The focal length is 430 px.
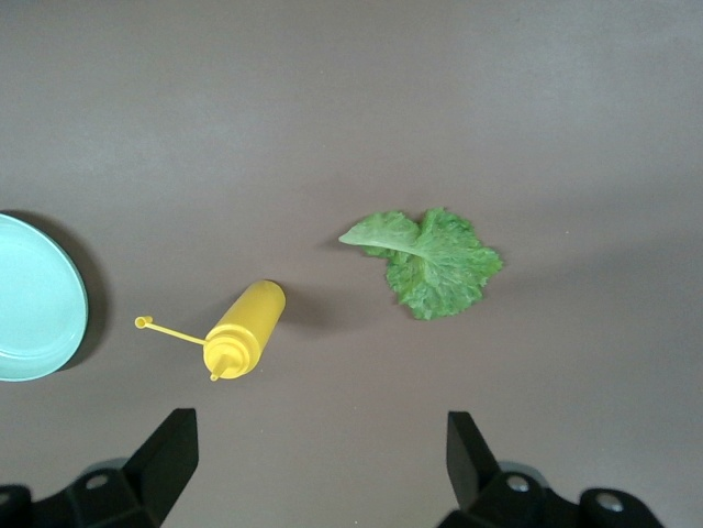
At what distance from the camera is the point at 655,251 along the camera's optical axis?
1.513 feet

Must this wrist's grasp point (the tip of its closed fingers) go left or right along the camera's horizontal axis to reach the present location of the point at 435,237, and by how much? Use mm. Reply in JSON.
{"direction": "right", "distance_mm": 97}

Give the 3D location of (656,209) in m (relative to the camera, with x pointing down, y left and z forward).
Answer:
(-0.060, -0.323, 0.450)

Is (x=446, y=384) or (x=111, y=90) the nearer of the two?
(x=111, y=90)

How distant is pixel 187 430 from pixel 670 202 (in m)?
0.513

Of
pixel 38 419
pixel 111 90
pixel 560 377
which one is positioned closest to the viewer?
pixel 111 90

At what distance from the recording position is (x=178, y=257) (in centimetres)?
47.8

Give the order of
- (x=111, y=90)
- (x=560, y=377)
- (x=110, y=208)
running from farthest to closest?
(x=560, y=377), (x=110, y=208), (x=111, y=90)

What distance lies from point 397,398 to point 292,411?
129mm

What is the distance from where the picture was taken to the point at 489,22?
41.2 cm

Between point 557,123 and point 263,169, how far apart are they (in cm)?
30.9

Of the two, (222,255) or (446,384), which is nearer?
(222,255)

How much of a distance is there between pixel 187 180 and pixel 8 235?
8.35 inches

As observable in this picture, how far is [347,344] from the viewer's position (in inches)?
19.59

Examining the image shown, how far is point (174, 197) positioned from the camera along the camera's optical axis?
461 millimetres

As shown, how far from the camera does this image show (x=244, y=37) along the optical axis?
0.421 metres

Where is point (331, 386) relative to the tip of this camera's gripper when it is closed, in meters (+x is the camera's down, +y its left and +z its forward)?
(0.085, 0.017, 0.347)

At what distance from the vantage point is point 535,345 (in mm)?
491

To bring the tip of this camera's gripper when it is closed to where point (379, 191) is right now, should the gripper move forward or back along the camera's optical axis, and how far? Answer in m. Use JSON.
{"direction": "forward", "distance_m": 0.291}

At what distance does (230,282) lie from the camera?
19.02 inches

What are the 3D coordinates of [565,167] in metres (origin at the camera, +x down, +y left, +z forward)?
(-0.103, -0.221, 0.443)

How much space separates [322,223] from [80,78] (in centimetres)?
29.0

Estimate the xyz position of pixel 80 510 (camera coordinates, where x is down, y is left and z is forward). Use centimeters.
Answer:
(5.5, 6.2, 9.5)

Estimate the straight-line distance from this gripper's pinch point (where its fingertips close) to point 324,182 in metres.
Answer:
0.326

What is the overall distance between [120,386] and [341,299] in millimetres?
297

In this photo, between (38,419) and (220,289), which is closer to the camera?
(220,289)

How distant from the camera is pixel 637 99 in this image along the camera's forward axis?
16.73 inches
